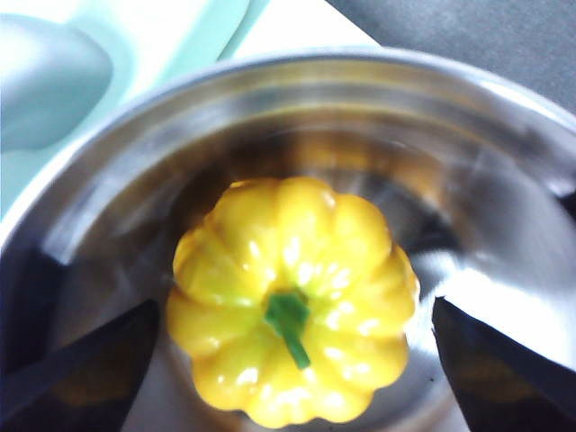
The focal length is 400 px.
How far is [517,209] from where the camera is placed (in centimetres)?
11.6

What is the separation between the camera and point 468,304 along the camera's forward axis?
0.147m

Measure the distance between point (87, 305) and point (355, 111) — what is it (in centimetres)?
8.7

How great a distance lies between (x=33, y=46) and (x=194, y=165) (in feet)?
0.144

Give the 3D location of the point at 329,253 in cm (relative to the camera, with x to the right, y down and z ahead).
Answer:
(0.9, 1.1, 11.0)

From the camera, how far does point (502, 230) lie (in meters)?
0.126

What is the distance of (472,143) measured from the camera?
10.1 cm

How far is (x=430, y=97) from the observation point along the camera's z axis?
0.085 metres

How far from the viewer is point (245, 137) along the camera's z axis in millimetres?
103

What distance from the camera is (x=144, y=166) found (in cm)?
9.1

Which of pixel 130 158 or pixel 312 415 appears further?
pixel 312 415

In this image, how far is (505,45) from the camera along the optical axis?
7.94 inches

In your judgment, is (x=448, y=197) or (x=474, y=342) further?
(x=448, y=197)

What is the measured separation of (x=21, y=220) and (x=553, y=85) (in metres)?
0.230

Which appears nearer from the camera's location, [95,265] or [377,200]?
[95,265]

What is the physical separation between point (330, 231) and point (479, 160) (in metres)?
0.043

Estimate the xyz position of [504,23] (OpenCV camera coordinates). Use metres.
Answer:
(0.103, -0.094, 0.200)

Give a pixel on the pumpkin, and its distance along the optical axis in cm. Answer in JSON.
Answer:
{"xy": [292, 360], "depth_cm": 11.5}
